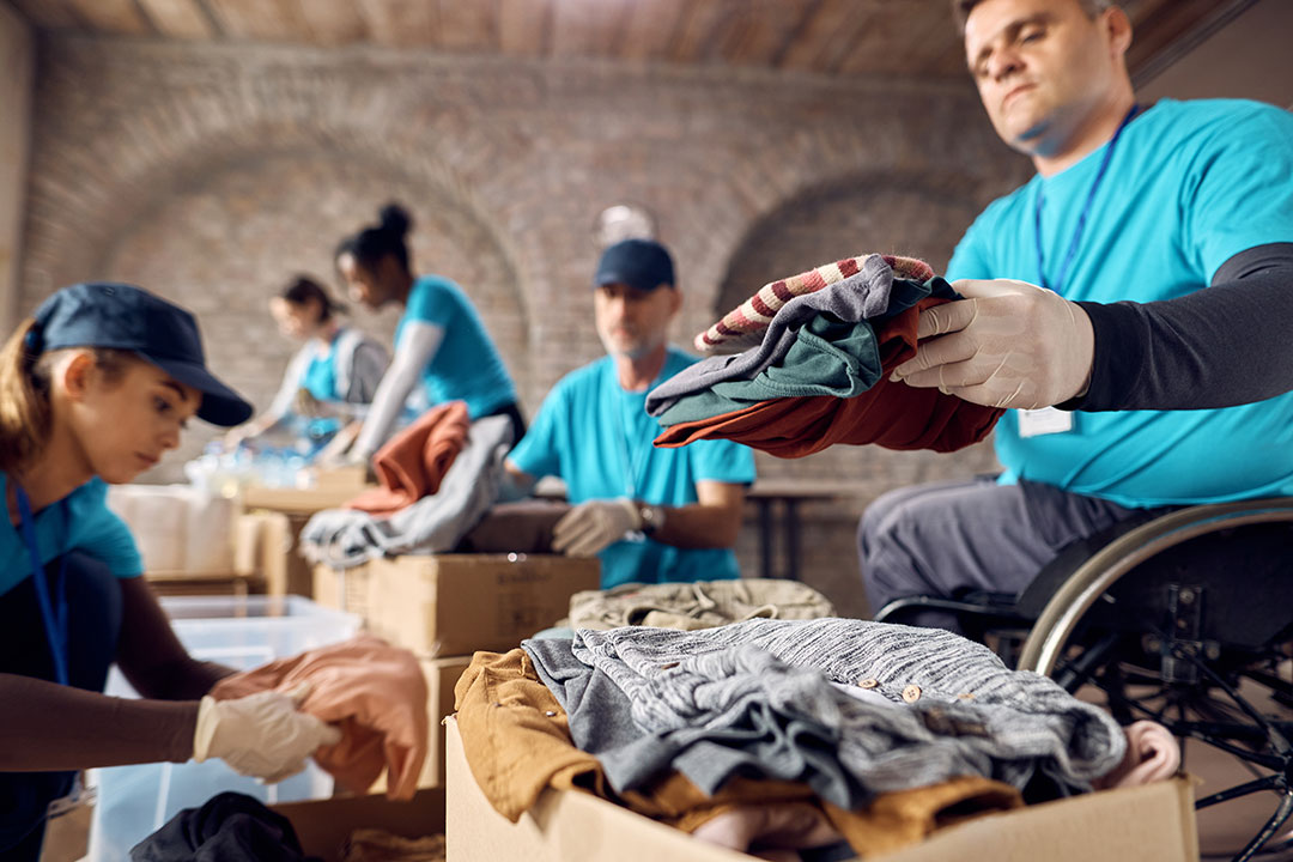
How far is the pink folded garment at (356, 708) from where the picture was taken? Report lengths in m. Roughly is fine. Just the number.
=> 1.3
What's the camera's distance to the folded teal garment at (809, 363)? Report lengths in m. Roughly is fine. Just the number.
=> 0.9
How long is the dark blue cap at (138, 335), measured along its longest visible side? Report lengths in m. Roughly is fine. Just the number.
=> 0.3
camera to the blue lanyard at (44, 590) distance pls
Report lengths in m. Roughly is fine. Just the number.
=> 1.4
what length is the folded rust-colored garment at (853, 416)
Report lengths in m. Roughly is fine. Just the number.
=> 0.3
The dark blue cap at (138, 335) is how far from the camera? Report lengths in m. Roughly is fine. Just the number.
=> 1.4
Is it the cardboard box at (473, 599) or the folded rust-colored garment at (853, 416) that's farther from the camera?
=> cardboard box
